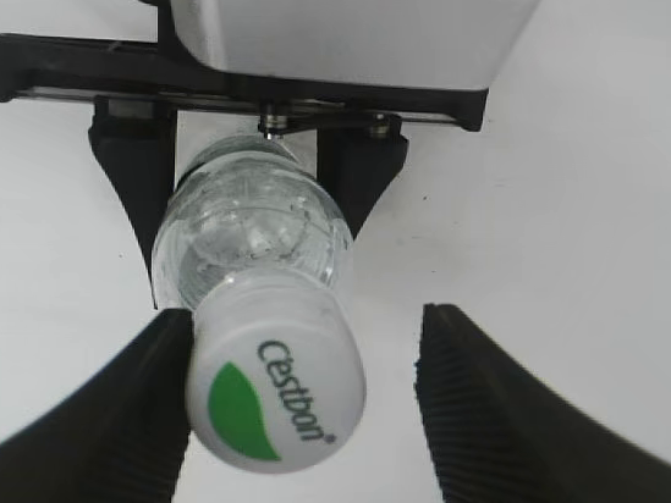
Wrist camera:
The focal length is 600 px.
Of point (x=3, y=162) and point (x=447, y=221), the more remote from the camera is point (x=447, y=221).
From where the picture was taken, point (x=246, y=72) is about twelve centimetres away.
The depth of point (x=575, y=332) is thirty-two centimetres.
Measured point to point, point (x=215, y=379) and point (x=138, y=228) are eleven centimetres apart.
